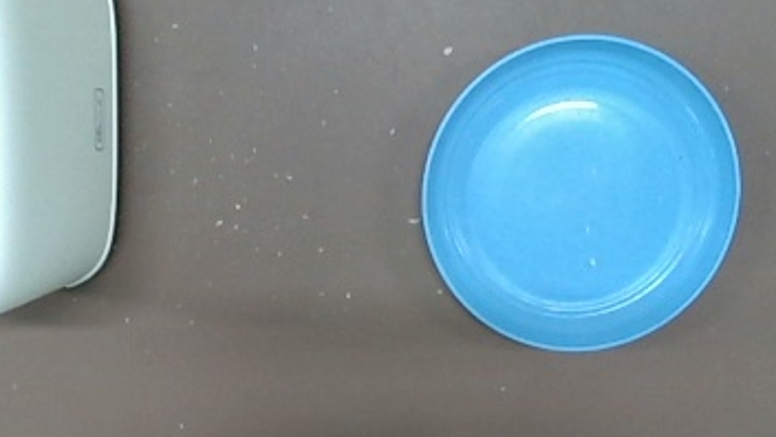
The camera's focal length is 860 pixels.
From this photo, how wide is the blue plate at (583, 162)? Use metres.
I'd put it at 0.198 m.
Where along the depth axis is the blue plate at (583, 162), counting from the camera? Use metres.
About 0.550 m from the camera.
